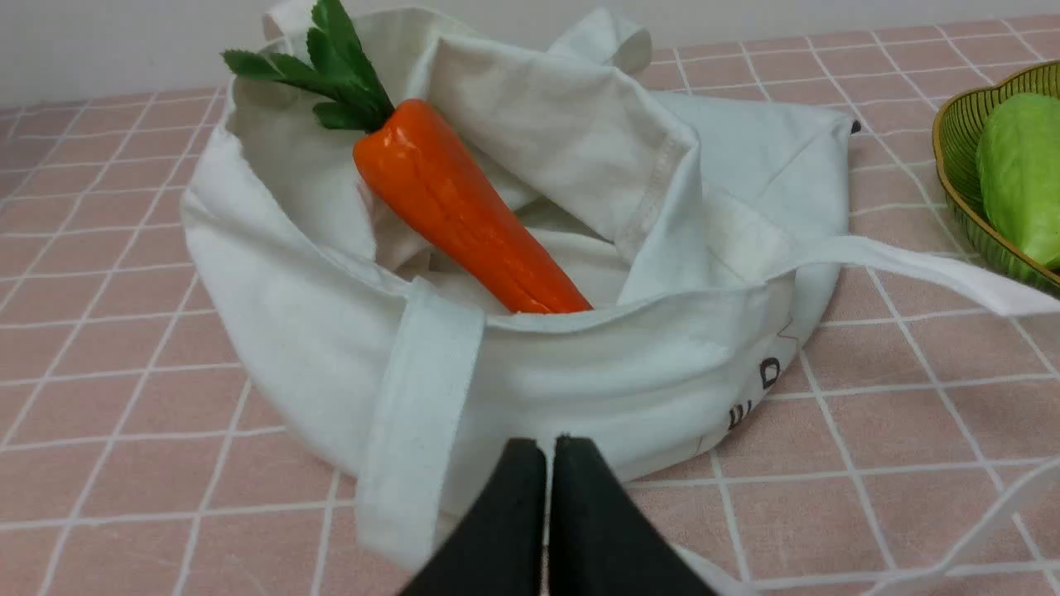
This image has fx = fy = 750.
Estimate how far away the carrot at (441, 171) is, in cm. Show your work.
Physical span ≈ 13.7 cm
Edge pixels: (309, 56), (577, 289)
Span in the image = √((577 - 309)² + (289 - 56)²) = 355 px
Distance = focal length · physical span / span in the image = 750 · 13.7 / 355 = 28.9 cm
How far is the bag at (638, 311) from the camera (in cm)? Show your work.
Physical span ≈ 17.4 cm
Edge pixels: (534, 51), (696, 455)
Span in the image = √((696 - 534)² + (455 - 51)²) = 435 px
Distance = focal length · physical span / span in the image = 750 · 17.4 / 435 = 30.0 cm
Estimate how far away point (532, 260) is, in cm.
29.3
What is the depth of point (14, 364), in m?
0.340
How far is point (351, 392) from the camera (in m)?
0.239
